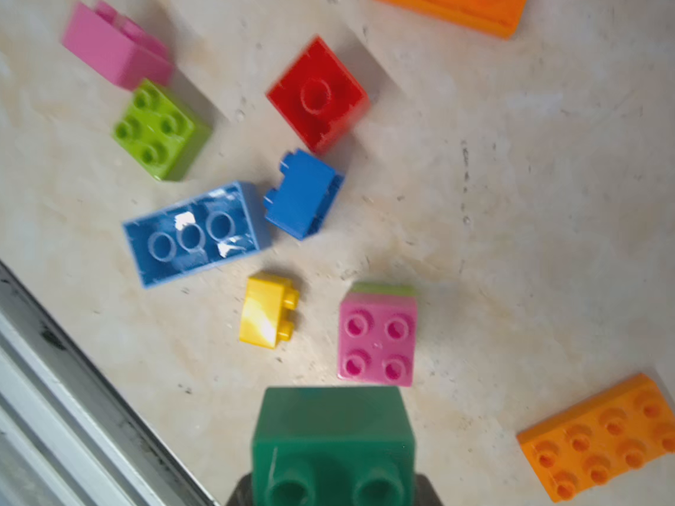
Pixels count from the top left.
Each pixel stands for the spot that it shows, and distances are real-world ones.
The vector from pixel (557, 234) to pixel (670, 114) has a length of 0.061 m.
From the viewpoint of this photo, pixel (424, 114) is 0.182 m away.
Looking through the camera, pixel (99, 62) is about 0.177 m away.
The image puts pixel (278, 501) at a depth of 0.069 m.
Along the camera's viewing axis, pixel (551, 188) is 0.176 m out.
